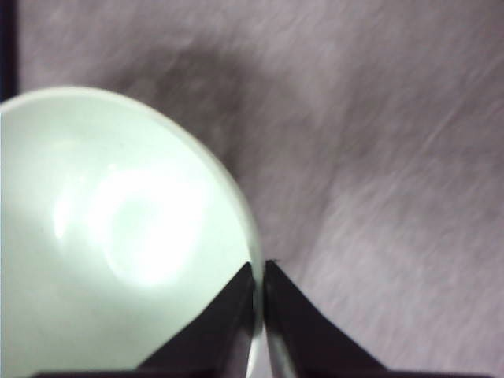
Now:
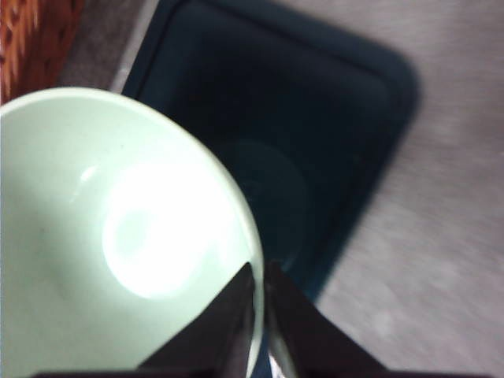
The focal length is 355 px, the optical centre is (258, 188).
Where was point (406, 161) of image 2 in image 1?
[31, 20]
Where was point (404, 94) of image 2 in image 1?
out of view
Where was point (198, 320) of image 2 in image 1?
on the gripper
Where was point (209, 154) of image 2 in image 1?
moved
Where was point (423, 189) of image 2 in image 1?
[54, 41]
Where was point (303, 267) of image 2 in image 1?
out of view
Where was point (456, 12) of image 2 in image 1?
out of view
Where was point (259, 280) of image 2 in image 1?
on the gripper
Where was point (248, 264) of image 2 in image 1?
on the gripper
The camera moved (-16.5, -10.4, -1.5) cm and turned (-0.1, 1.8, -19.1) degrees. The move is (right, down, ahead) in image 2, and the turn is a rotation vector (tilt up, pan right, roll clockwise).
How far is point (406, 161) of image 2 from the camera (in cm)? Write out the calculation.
In image 1: (31, 20)
Lens distortion: small
With the camera's turn undone = (31, 20) rotated by (0.1, -1.8, 19.1) degrees = (84, -52)
Shift in x = 84 − 406 = -322 px
Pixels from centre = 84 − 258 = -174 px
Depth = (focal length × move right − pixels from centre × move ahead) ÷ shift = (355 × (-16.5) − (-174) × (-1.5)) ÷ (-322) = (-5857.5 − 261) ÷ (-322) = -6118.5 ÷ (-322) = 19.0 cm
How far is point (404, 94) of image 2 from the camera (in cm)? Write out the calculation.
In image 1: out of view, so can't triangulate
Depth by eye ≈ 18.2 cm
